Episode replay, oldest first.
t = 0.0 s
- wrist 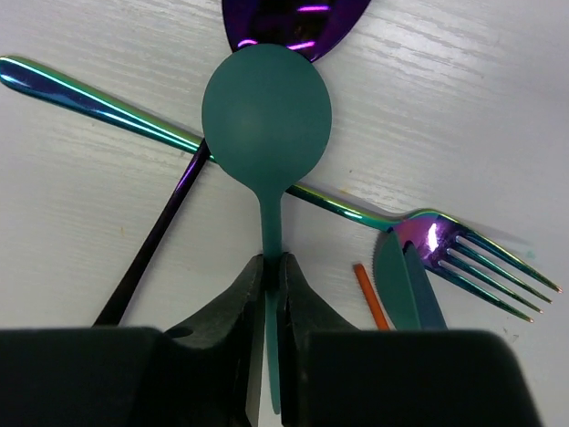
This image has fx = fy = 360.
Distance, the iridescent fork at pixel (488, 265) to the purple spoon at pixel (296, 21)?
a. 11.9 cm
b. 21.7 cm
a
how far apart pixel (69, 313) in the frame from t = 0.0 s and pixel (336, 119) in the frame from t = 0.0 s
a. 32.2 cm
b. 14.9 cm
b
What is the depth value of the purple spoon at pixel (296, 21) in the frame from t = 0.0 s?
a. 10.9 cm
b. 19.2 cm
a
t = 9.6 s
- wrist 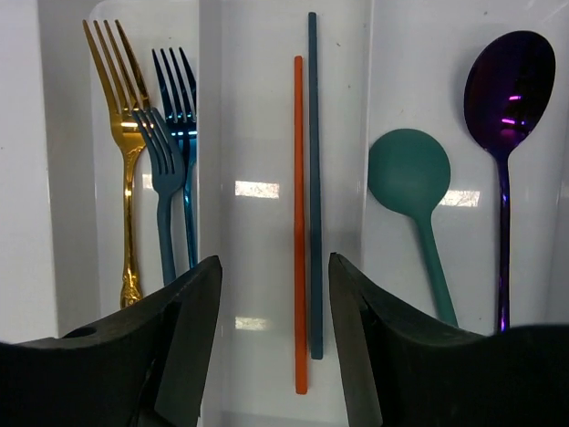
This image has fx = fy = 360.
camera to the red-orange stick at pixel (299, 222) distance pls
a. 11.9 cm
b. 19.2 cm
b
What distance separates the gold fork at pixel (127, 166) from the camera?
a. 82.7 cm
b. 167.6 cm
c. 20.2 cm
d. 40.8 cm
c
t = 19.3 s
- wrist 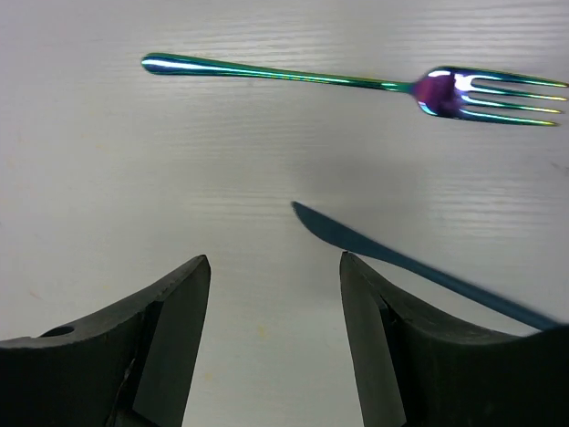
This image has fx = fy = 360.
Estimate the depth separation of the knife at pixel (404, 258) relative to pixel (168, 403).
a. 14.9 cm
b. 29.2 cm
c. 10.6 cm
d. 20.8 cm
c
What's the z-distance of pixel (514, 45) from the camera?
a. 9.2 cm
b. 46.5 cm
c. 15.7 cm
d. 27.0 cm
c
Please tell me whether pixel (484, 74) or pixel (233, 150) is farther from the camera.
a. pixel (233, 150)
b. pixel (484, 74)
a
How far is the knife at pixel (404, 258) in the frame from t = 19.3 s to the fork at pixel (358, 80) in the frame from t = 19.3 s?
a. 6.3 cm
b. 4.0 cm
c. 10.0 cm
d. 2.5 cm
c
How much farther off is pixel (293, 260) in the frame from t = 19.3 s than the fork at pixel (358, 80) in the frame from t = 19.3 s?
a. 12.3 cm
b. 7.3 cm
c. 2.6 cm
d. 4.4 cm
d
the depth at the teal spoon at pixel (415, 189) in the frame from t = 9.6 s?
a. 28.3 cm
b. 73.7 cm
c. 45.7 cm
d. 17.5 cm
d
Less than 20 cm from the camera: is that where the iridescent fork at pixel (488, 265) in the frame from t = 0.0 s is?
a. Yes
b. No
a
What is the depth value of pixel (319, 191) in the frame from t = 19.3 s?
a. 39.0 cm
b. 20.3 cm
b
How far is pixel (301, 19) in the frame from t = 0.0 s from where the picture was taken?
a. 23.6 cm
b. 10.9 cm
b
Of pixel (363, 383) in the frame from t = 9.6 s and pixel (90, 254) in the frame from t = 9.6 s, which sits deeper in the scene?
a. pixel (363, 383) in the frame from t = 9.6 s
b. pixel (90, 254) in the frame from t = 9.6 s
b
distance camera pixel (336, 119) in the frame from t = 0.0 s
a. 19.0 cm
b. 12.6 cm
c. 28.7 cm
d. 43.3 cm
b
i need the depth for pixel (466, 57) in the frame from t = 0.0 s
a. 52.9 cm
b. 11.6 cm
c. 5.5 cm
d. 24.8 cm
b
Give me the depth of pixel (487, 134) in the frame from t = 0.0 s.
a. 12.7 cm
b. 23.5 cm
a
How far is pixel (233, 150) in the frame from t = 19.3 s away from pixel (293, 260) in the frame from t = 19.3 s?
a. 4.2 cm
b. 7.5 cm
b
